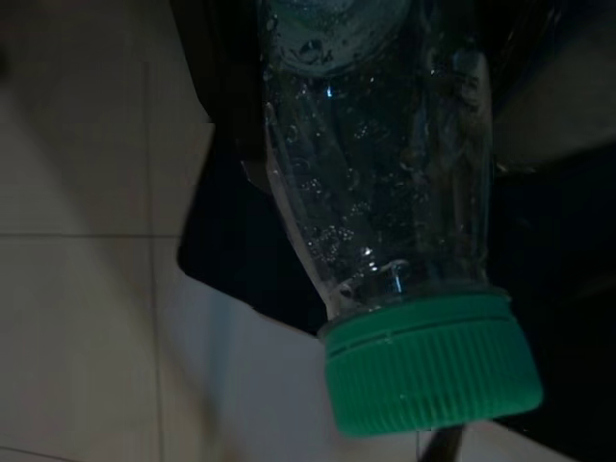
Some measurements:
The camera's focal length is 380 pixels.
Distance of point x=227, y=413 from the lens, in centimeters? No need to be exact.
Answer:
89
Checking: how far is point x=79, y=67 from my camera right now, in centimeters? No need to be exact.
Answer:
94
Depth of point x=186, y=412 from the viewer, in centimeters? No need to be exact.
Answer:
91
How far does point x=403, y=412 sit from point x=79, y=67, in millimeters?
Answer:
1138
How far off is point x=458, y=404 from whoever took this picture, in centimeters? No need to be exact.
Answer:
7
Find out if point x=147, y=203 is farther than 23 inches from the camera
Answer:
Yep
